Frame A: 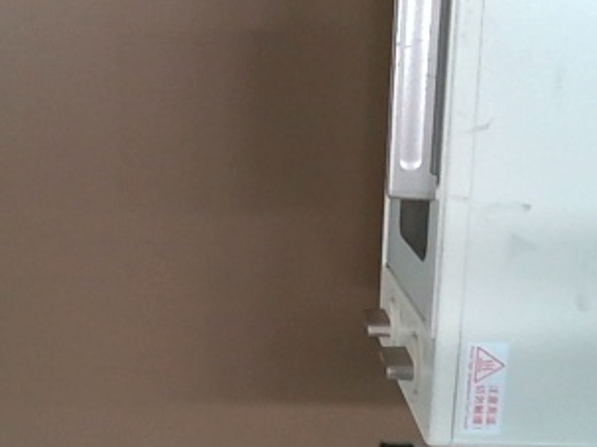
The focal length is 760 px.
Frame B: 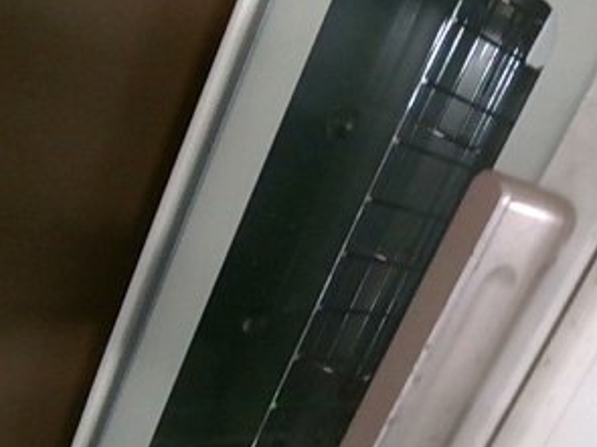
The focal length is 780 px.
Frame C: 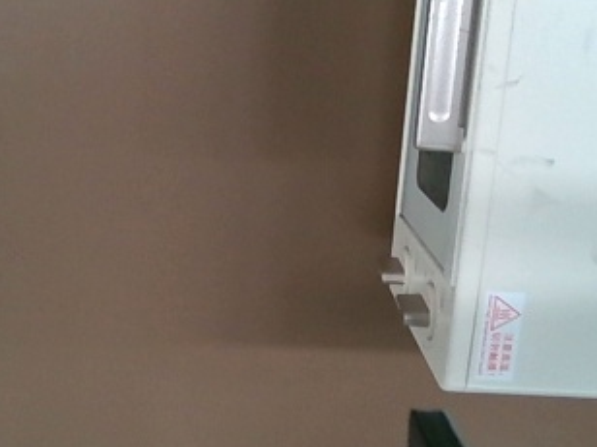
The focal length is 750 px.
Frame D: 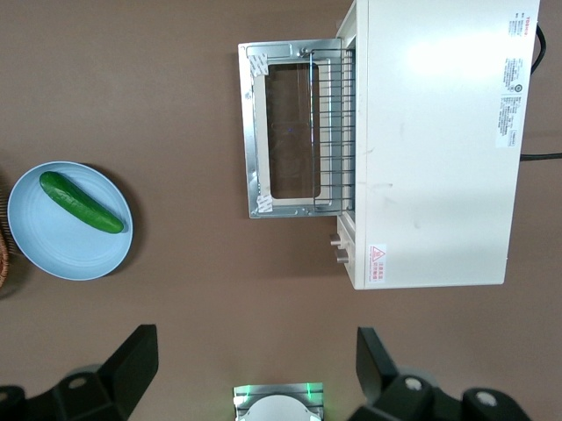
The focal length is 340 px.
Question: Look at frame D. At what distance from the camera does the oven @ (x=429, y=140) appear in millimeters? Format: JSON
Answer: {"estimate_mm": 404}

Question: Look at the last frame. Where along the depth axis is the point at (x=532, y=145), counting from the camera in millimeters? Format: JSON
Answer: {"estimate_mm": 607}

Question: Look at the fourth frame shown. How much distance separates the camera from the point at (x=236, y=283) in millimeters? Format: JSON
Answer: {"estimate_mm": 673}

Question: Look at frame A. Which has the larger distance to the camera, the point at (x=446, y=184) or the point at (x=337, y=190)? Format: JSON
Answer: {"estimate": "point at (x=337, y=190)"}

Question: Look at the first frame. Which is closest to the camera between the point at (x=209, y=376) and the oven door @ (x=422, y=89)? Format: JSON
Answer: {"estimate": "oven door @ (x=422, y=89)"}

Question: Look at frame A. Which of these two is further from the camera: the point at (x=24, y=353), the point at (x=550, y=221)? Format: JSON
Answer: {"estimate": "point at (x=24, y=353)"}

